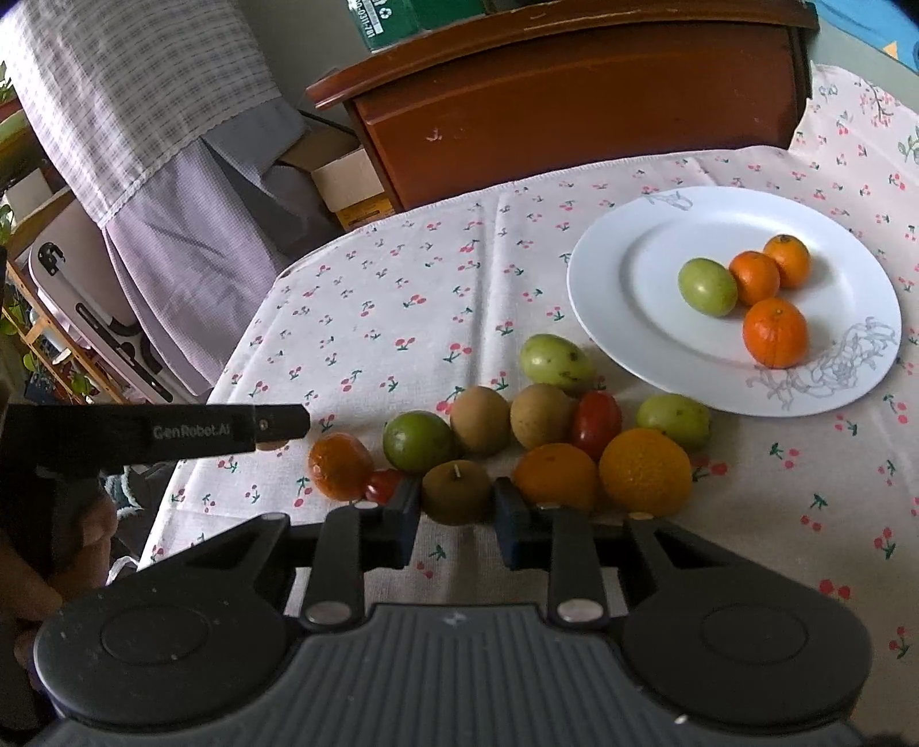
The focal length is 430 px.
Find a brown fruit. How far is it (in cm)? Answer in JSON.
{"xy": [540, 411], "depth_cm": 17.2}
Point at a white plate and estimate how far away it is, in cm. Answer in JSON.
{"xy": [626, 260], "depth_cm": 23.8}
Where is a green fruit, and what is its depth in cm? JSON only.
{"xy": [706, 284], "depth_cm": 17.7}
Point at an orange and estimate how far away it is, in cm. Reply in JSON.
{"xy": [773, 325], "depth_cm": 14.5}
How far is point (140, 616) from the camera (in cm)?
4.5
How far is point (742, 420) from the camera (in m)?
0.151
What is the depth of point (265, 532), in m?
0.080
